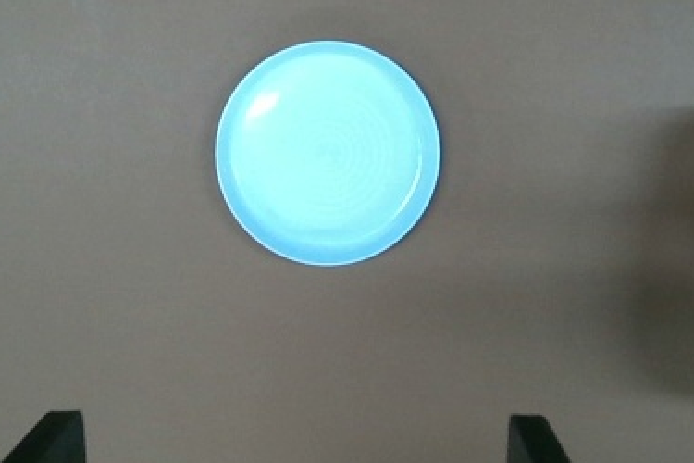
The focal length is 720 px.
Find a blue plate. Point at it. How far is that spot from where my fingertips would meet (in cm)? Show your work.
Where the fingertips would meet: pixel (295, 455), depth ≈ 16.4 cm
Blue plate: pixel (328, 152), depth ≈ 60.7 cm
Ahead = object depth − fingertip depth = 60.7 − 16.4 = 44.3 cm
Right of the fingertips ≈ 0.0 cm
Down from the fingertips ≈ -8.8 cm
Straight-line distance = √(ahead² + right² + down²) = √(44.3² + 0.0² + (-8.8)²) = 45.2 cm
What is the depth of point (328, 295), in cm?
62.0
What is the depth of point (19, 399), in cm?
62.6
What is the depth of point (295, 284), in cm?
61.9
